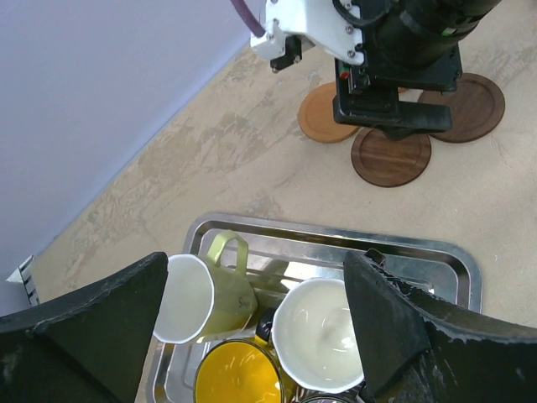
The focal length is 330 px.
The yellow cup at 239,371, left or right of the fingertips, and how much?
left by 2.3 cm
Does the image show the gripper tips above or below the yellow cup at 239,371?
above
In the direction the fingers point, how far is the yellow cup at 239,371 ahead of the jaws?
0.9 cm
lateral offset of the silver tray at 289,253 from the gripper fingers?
right by 3.0 cm
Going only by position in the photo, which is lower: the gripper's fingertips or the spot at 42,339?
the spot at 42,339
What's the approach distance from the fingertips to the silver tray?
14.2 cm
